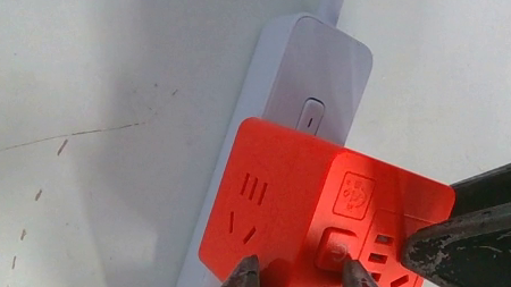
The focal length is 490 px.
the red cube socket vs the white power strip @ 310,68 nearest fingers = The red cube socket.
